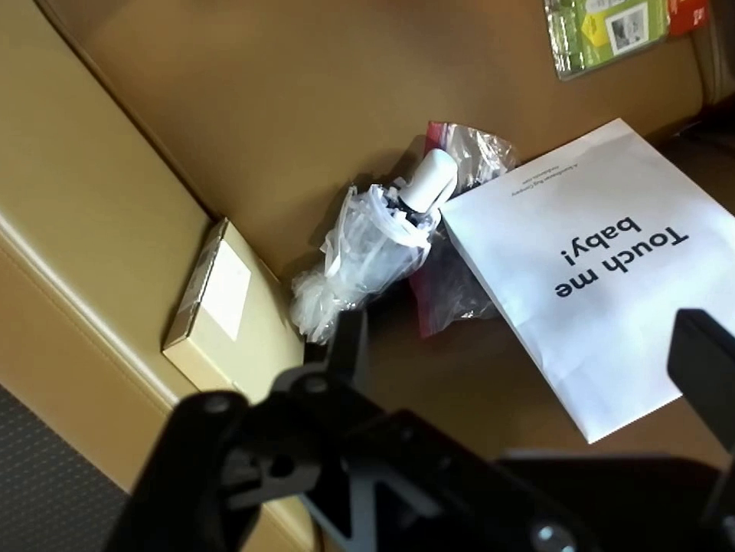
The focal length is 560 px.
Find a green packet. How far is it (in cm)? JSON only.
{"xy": [602, 29], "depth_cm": 55.2}
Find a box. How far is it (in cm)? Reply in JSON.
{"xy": [234, 343], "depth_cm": 53.1}
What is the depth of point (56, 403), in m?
0.455
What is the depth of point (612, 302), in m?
0.499
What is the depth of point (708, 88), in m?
0.665
